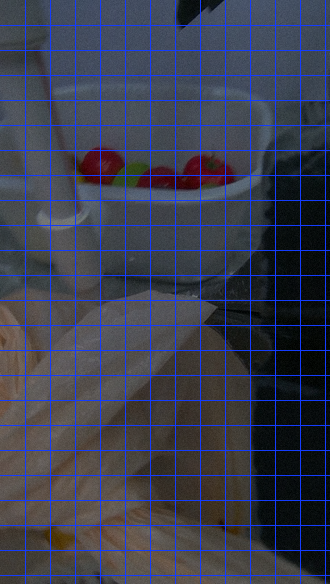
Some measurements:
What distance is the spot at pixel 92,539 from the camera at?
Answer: Roughly 124 millimeters
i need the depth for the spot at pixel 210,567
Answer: Roughly 111 millimeters
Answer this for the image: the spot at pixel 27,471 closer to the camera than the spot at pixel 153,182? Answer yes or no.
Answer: Yes
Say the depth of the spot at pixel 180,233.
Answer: Roughly 295 millimeters
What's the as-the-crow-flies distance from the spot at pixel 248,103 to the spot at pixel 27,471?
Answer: Roughly 459 millimeters
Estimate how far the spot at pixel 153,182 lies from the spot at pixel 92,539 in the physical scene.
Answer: Roughly 388 millimeters
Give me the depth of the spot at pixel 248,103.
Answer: Roughly 395 millimeters
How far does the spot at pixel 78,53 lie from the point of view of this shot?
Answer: Roughly 782 millimeters
